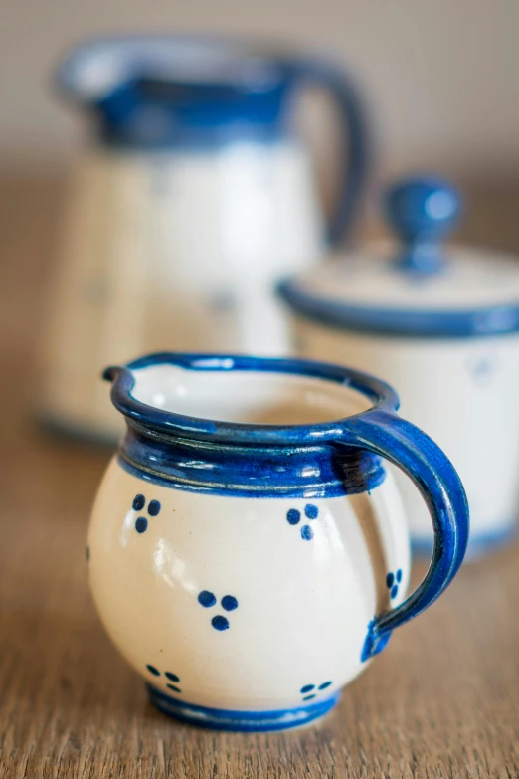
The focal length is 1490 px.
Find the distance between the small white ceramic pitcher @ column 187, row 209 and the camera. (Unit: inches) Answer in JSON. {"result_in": 24}
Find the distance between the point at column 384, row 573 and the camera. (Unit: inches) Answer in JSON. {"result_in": 15}
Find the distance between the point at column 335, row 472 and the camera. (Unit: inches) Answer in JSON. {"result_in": 15}
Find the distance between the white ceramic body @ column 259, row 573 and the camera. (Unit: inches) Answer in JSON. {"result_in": 15}
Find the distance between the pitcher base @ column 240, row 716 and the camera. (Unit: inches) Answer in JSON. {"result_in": 16}
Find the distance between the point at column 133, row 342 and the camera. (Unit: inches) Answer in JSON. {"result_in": 24}
